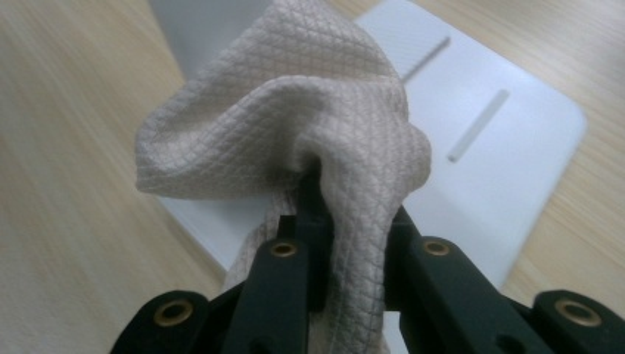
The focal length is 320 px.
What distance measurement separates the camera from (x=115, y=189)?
0.13 metres

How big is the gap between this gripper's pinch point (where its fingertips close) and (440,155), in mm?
52

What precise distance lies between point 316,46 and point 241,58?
19 mm

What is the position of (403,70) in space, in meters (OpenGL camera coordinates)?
(0.043, 0.050, -0.150)

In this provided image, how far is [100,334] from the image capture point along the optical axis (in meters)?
0.10

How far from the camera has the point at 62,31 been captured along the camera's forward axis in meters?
0.17

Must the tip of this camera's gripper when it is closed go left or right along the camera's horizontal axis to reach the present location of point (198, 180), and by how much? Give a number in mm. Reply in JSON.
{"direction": "left", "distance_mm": 41}

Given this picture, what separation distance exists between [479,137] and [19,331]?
7.32 inches

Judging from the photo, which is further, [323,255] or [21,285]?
[21,285]

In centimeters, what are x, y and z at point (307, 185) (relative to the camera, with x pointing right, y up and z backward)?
(-0.1, -0.2, -9.1)

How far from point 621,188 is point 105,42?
27.3cm

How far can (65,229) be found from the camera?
12.2cm

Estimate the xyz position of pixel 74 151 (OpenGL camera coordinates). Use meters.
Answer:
(-0.104, 0.011, -0.139)

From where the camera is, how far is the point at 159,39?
0.18m

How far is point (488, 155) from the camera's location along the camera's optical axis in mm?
137

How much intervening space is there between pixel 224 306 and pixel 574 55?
0.25 m

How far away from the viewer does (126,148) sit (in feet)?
0.47

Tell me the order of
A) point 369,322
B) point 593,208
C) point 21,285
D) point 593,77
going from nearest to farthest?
point 369,322 < point 21,285 < point 593,208 < point 593,77

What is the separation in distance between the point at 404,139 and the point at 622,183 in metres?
0.15

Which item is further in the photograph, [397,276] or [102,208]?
[102,208]

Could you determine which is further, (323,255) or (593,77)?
(593,77)

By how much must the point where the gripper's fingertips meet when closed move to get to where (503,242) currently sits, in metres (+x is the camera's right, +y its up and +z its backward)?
(0.062, -0.018, -0.006)

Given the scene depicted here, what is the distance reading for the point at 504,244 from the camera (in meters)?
0.12

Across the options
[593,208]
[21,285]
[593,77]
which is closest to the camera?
[21,285]

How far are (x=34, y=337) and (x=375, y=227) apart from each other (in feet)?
0.38

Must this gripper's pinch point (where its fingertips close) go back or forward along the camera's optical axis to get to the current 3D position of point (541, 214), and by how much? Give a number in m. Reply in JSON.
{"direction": "forward", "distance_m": 0.029}

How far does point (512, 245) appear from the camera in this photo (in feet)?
0.39
